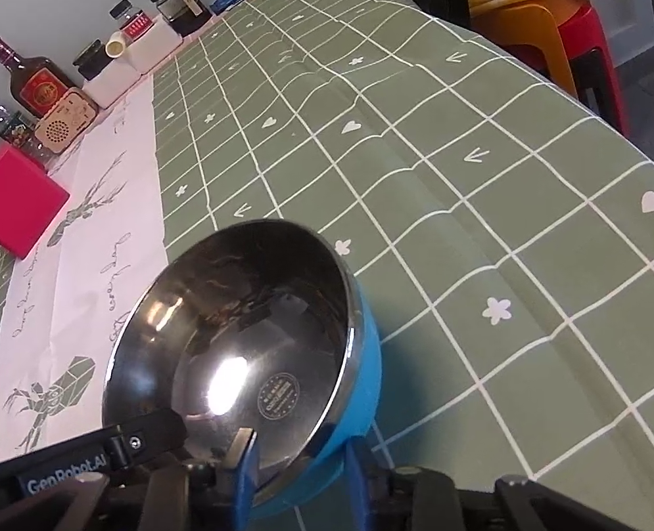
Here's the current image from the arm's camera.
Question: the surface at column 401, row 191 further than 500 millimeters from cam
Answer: nope

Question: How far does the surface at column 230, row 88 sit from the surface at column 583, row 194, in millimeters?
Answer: 417 millimeters

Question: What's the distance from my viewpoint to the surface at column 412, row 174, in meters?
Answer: 0.295 meters

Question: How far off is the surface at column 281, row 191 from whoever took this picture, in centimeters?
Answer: 35.4 centimeters

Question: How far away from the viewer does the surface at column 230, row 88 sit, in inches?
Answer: 20.8 inches

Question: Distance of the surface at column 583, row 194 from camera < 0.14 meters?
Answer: nope

